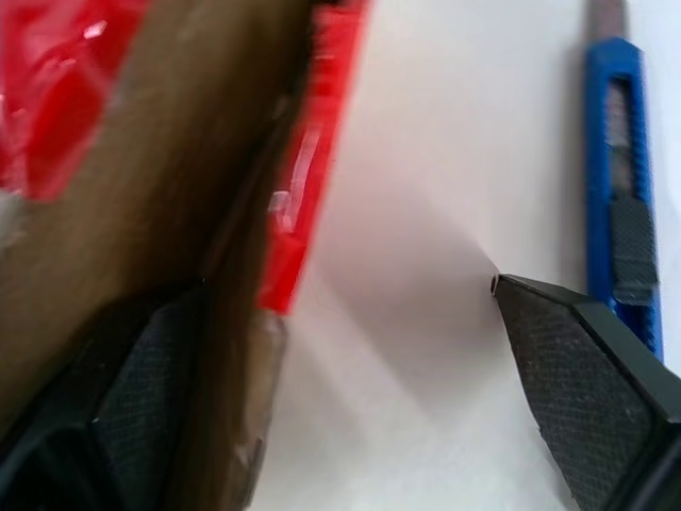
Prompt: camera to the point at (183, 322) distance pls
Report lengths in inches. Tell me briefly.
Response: The camera is 3.1 in from the point at (183, 322).

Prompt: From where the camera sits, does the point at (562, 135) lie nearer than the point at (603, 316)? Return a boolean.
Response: false

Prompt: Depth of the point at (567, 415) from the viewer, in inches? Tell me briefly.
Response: Roughly 2.8 in.

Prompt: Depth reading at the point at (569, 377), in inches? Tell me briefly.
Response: I'd estimate 2.8 in.

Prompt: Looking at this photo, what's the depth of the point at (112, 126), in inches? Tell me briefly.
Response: 2.5 in.

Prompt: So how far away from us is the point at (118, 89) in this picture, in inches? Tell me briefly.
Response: Close to 2.4 in.

